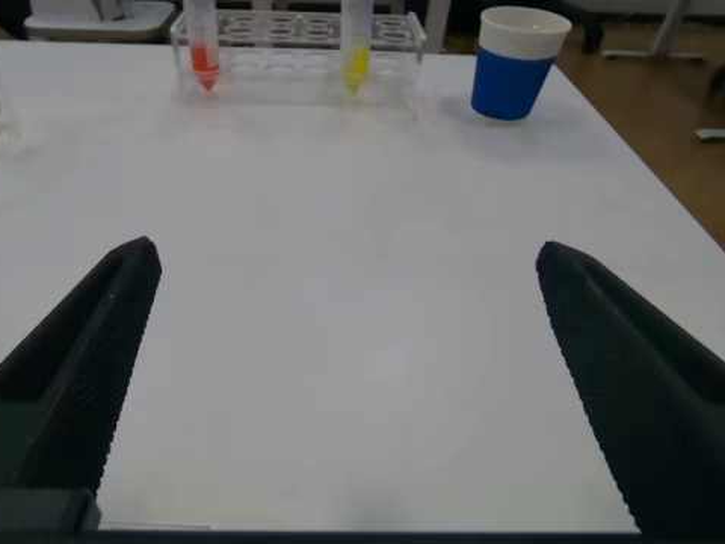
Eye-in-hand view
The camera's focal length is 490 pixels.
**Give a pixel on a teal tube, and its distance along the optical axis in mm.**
no teal tube visible

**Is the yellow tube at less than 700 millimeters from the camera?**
yep

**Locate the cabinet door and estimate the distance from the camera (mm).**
not in this picture

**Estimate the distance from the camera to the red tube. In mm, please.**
459 millimeters

